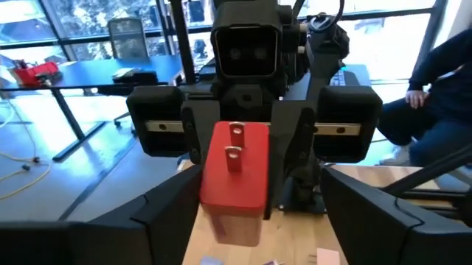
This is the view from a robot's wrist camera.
Q: Which way should I jog the tool to line it up with the red plug, left or right?
A: left
